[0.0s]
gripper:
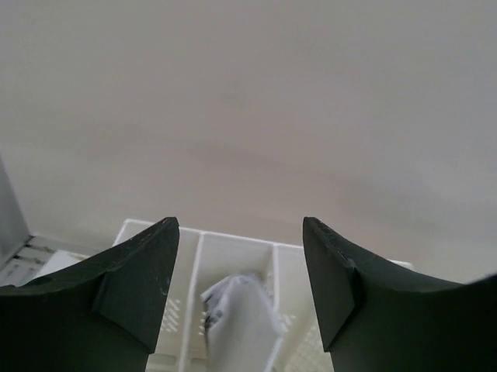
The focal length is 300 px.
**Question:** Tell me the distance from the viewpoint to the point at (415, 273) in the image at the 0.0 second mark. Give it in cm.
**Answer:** 7.9 cm

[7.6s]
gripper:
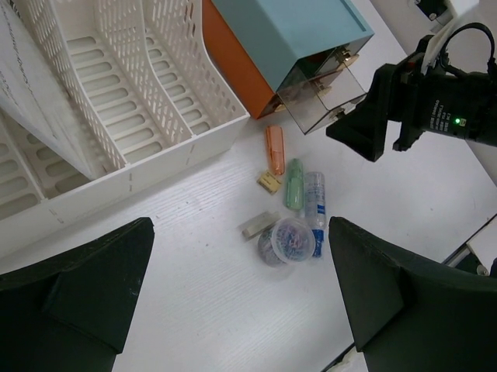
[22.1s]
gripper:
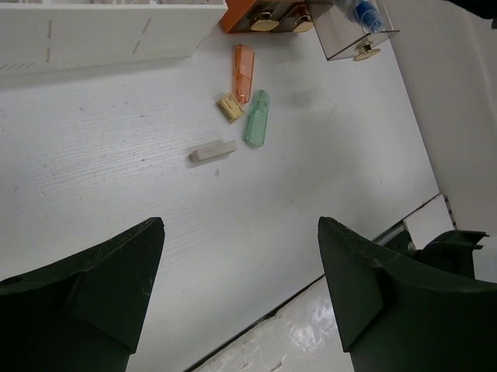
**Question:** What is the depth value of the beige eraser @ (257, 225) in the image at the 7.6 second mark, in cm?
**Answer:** 41.9 cm

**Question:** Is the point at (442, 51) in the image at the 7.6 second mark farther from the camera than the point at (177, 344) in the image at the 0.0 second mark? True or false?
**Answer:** false

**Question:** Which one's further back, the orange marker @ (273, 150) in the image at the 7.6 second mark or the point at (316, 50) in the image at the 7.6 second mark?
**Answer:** the orange marker @ (273, 150) in the image at the 7.6 second mark

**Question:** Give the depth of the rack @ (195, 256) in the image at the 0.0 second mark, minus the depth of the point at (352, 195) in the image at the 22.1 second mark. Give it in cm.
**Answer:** -18.8 cm

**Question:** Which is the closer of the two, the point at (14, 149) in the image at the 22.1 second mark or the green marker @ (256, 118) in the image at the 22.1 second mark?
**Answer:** the point at (14, 149) in the image at the 22.1 second mark

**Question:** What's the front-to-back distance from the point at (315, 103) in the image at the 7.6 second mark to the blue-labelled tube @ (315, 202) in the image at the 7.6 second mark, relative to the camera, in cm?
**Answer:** 6.9 cm

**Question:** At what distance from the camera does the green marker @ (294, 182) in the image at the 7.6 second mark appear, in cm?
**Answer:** 46.7 cm

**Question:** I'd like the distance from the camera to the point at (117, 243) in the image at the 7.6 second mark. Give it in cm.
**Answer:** 11.1 cm

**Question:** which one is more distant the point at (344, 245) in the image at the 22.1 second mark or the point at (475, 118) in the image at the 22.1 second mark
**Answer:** the point at (475, 118) in the image at the 22.1 second mark

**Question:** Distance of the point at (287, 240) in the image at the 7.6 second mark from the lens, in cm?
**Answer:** 39.4 cm

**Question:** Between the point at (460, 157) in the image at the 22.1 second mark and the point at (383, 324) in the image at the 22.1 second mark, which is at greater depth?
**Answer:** the point at (460, 157) in the image at the 22.1 second mark

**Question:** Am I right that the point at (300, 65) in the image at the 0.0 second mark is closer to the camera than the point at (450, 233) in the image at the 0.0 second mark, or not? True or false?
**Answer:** true

